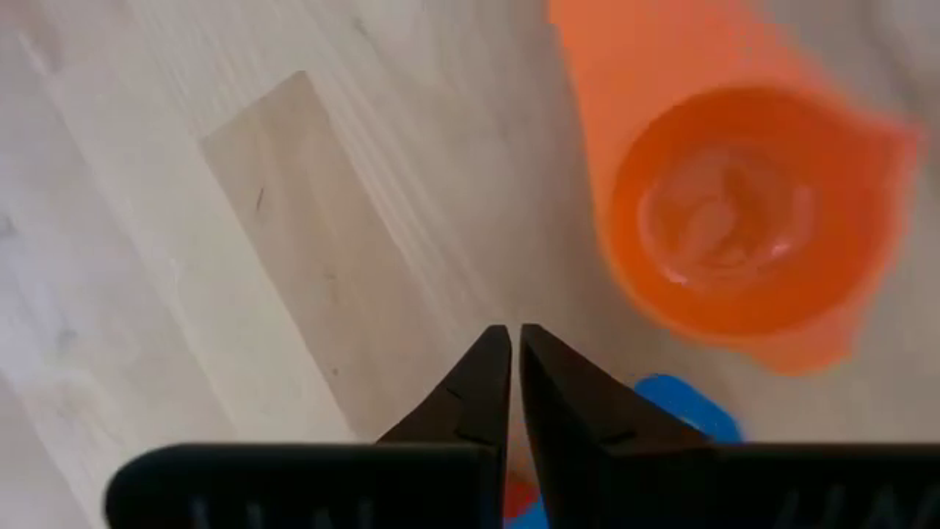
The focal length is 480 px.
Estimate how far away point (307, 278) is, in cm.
16.0
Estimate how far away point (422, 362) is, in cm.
15.6
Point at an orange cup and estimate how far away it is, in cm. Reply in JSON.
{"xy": [752, 175], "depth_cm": 12.0}
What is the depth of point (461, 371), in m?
0.08
